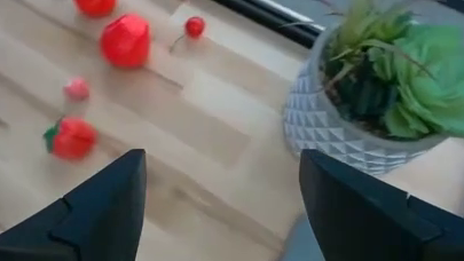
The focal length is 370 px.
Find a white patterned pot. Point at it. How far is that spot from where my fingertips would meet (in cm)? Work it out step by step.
Where the fingertips would meet: pixel (233, 164), depth ≈ 10.9 cm
White patterned pot: pixel (317, 131), depth ≈ 32.4 cm
Forward = object depth - fingertip depth = 32.4 - 10.9 = 21.5 cm
Right of the fingertips ≈ 9.4 cm
Down from the fingertips ≈ 0.7 cm
Total distance = sqrt(forward^2 + right^2 + down^2) = sqrt(21.5^2 + 9.4^2 + 0.7^2) = 23.5 cm
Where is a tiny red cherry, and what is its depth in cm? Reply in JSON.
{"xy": [195, 23], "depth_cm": 45.5}
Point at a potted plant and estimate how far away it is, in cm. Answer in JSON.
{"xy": [394, 91], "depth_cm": 26.7}
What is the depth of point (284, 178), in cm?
39.6
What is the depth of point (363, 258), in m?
0.076
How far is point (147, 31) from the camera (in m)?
0.420
